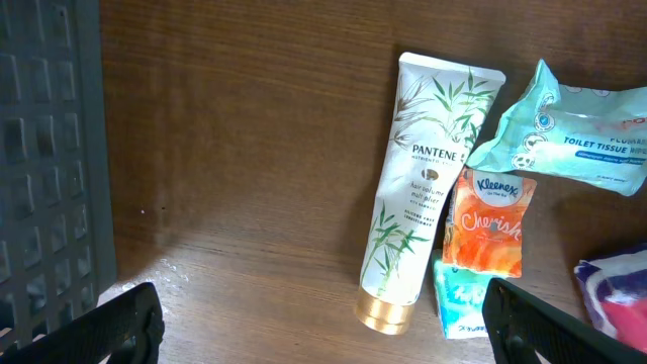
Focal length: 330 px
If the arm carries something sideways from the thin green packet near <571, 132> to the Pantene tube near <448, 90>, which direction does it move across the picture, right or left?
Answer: left
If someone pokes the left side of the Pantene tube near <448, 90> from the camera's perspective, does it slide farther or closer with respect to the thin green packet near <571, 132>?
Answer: closer
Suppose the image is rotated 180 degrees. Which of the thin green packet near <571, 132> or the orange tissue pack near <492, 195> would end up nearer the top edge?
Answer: the orange tissue pack
